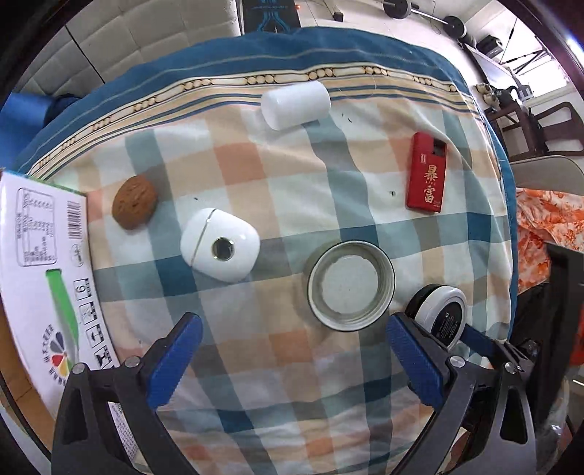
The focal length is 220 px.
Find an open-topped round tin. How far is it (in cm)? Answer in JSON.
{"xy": [351, 286], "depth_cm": 15.2}
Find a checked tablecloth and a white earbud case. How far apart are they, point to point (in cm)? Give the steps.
Checked tablecloth: pixel (256, 175), depth: about 15.5 cm
White earbud case: pixel (220, 249), depth: about 14.4 cm
Offset across the image: about 5.7 cm
Depth offset = 15.5 - 14.4 = 1.1 cm
Total distance = sqrt(offset across the image^2 + depth offset^2) = sqrt(5.7^2 + 1.1^2) = 5.8 cm
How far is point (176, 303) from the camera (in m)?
0.155
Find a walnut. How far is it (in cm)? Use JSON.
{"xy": [134, 202], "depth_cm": 13.0}
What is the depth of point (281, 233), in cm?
16.1
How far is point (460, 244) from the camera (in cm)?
18.0
